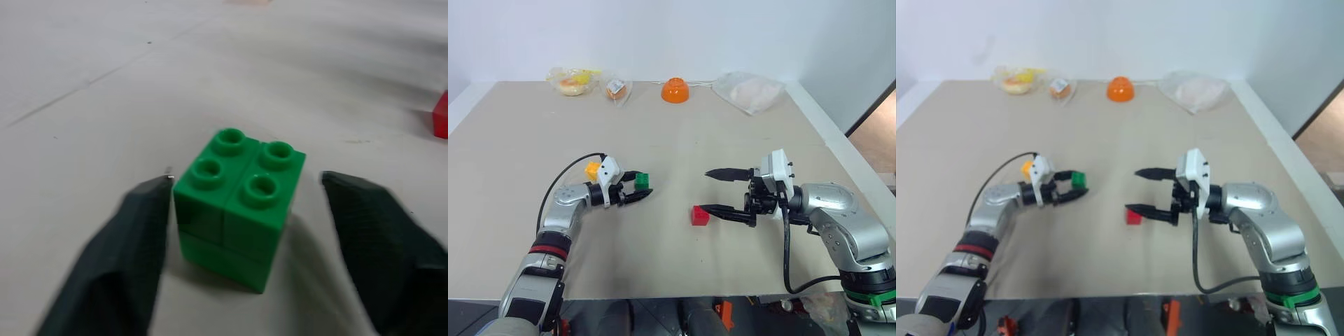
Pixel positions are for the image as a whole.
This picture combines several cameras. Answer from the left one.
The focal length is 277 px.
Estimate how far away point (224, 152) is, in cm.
9.4
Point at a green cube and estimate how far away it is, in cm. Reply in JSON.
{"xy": [238, 204], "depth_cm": 7.8}
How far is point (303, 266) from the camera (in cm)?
10.0
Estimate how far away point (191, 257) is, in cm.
10.0
